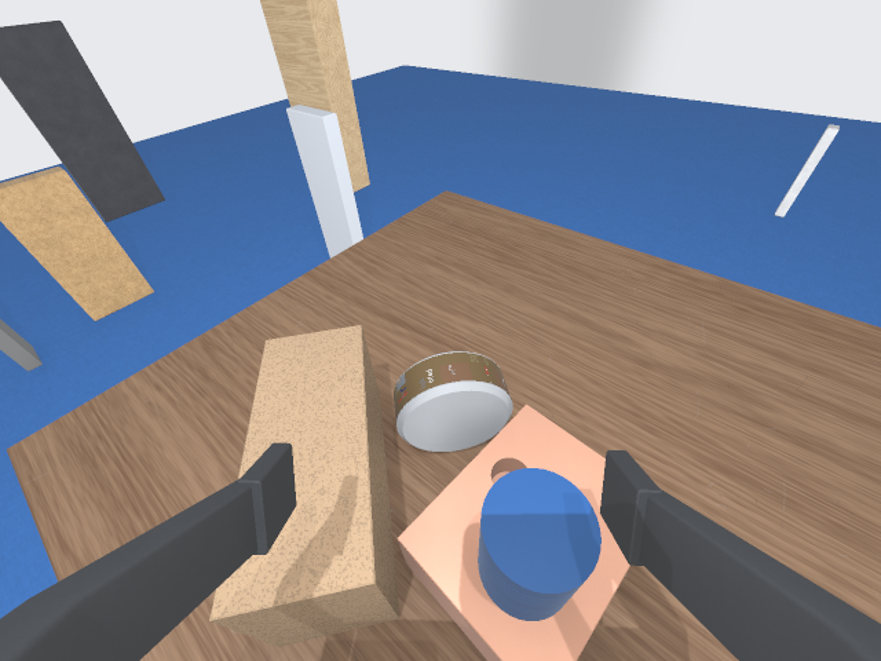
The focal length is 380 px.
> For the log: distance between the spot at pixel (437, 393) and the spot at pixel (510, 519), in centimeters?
9.8
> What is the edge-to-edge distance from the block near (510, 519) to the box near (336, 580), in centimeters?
0.8
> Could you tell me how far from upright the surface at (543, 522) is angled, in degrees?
90
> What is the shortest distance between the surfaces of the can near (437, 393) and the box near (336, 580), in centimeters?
1.4
